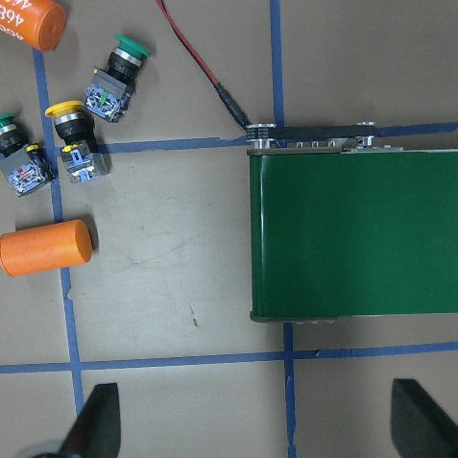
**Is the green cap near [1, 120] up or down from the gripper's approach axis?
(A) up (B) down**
(A)

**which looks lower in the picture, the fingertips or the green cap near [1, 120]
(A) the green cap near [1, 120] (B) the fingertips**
(B)

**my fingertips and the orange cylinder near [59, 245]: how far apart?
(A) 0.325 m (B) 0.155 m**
(A)

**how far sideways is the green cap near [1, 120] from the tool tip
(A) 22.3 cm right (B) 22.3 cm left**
(B)

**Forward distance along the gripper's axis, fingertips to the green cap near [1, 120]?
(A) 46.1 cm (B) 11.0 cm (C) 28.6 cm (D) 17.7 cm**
(C)

